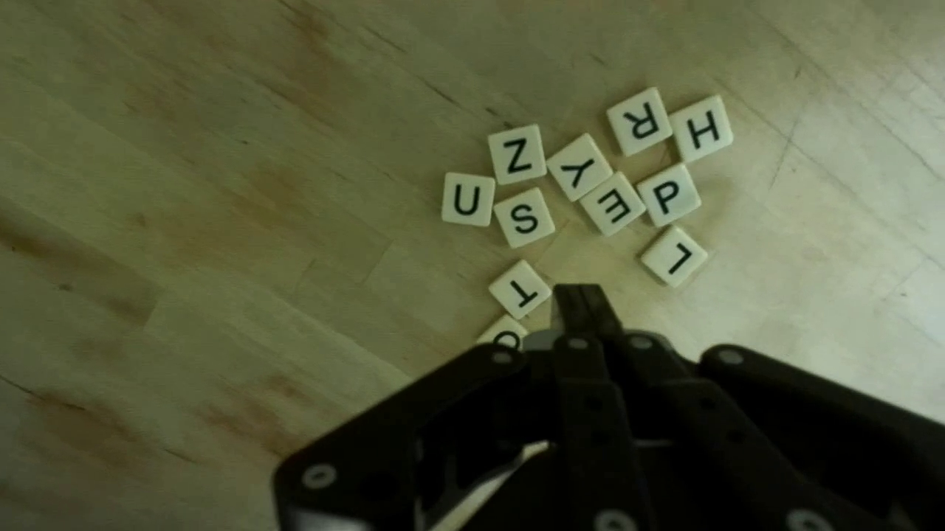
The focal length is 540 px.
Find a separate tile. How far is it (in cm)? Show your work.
Pixel: (674, 257)
Edge pixels: (656, 275), (692, 239)
Apparent size = √((692 − 656)² + (275 − 239)²) = 51 px
Actual size ≈ 1.9 cm
Distance = focal length × actual size / apparent size = 540 × 1.9 / 51 = 20.1 cm
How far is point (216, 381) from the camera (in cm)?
23.4
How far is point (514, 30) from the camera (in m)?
0.188
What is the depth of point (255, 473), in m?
0.250
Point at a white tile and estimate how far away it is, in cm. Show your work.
Pixel: (579, 167)
Edge pixels: (557, 182), (601, 152)
Apparent size = √((601 − 557)² + (182 − 152)²) = 53 px
Actual size ≈ 1.9 cm
Distance = focal length × actual size / apparent size = 540 × 1.9 / 53 = 19.4 cm
